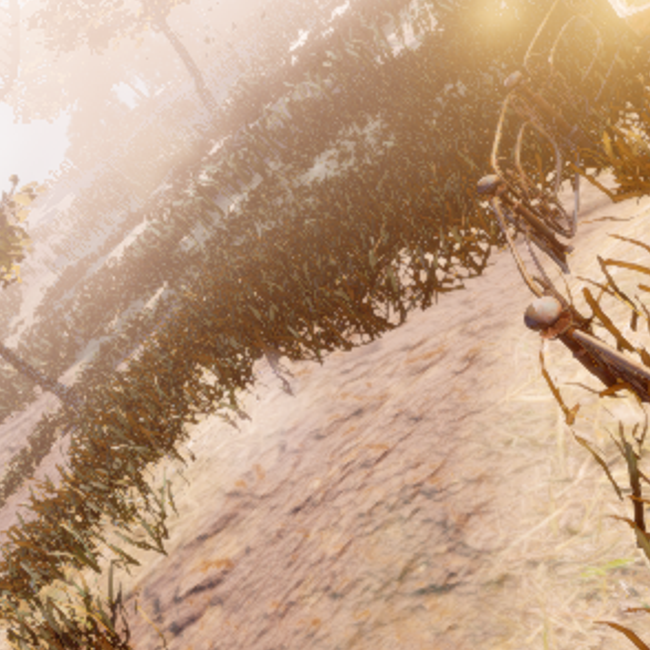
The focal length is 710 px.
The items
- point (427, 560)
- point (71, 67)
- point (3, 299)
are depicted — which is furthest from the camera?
point (71, 67)

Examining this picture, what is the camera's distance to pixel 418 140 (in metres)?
10.6

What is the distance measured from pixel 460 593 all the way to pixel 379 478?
3.03ft

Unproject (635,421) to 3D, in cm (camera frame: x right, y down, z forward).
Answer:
(117, 36, 305)

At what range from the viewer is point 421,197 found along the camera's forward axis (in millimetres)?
7937

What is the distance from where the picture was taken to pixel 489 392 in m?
3.71

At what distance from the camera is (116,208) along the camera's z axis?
36.1m

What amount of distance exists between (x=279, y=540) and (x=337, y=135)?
39.2 feet

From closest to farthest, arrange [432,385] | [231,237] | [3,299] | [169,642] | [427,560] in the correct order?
[427,560]
[169,642]
[432,385]
[231,237]
[3,299]

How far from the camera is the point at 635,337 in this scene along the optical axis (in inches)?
136

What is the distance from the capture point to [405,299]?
614 centimetres

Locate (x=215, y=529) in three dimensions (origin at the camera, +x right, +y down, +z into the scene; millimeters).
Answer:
(-711, 1266, 4477)

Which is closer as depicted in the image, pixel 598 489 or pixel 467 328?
pixel 598 489

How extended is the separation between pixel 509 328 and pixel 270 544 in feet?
5.89

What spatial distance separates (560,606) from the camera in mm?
2518

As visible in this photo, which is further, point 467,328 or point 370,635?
point 467,328

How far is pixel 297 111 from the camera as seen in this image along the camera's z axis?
1810 cm

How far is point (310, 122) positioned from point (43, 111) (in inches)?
2612

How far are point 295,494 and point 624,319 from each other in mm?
1926

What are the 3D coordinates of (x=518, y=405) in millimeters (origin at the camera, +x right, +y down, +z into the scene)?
(843, 351, 3470)

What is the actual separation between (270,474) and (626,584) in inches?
99.6

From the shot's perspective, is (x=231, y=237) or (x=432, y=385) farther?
(x=231, y=237)

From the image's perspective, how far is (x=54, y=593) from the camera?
211 inches
